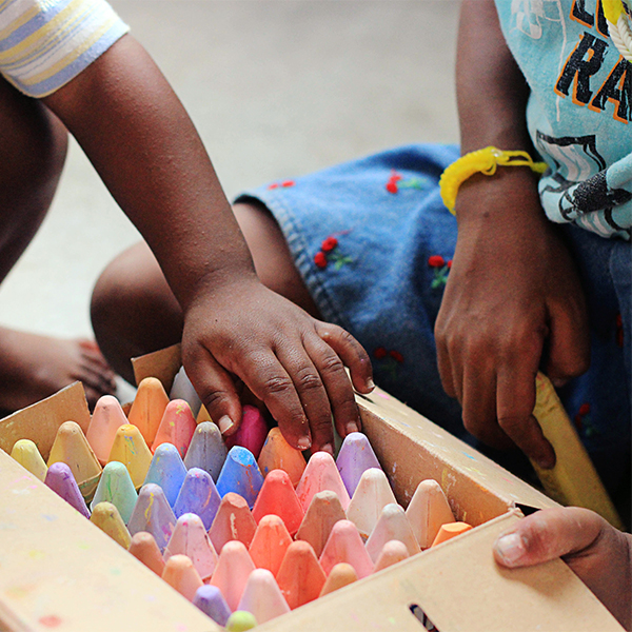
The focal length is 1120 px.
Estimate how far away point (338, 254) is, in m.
0.701
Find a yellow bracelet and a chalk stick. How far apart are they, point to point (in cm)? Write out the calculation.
Yellow bracelet: pixel (481, 166), depth ≈ 64.2 cm
Chalk stick: pixel (233, 572), depth ≈ 48.9 cm
Gap in the image plane ≈ 23.8 cm
Depth gap = 64.2 - 48.9 = 15.3 cm
Straight-line distance = sqrt(gap in the image plane^2 + depth gap^2) = sqrt(23.8^2 + 15.3^2) = 28.3 cm
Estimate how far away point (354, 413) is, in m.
0.577
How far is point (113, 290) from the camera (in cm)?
72.3
